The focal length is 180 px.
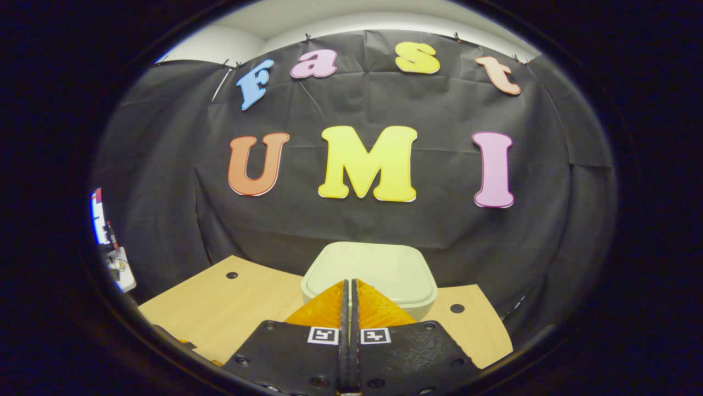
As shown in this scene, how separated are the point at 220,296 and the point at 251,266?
262 millimetres

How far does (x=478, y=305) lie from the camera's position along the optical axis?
40.8 cm

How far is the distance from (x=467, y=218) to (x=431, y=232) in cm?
14.4

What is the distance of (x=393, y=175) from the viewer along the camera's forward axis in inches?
23.10

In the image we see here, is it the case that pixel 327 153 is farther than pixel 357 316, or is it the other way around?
pixel 327 153

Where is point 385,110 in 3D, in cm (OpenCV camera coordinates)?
(12.2, -39.6, 56.7)

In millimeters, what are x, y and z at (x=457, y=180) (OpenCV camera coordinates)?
(352, -89, 518)

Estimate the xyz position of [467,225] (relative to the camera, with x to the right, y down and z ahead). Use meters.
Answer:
(0.401, 0.085, 0.519)

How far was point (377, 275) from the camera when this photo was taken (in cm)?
25.6

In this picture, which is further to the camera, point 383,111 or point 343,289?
point 383,111

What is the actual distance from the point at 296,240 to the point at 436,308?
60.8 centimetres

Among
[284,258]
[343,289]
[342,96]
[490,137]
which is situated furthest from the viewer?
[284,258]

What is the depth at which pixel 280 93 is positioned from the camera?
60.4 cm

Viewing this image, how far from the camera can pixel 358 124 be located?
59.5 centimetres

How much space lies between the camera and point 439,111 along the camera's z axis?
20.17 inches

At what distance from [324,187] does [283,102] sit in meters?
0.49

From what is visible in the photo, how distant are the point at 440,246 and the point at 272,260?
0.71m

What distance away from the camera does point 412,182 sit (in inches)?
22.59

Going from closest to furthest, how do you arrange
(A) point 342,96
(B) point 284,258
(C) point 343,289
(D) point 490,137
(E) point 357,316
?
(E) point 357,316
(C) point 343,289
(D) point 490,137
(A) point 342,96
(B) point 284,258

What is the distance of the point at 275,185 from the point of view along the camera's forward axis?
2.143 feet

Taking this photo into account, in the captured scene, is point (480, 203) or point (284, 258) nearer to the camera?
point (480, 203)

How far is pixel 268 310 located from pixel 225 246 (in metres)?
0.54

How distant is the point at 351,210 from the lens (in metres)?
0.64
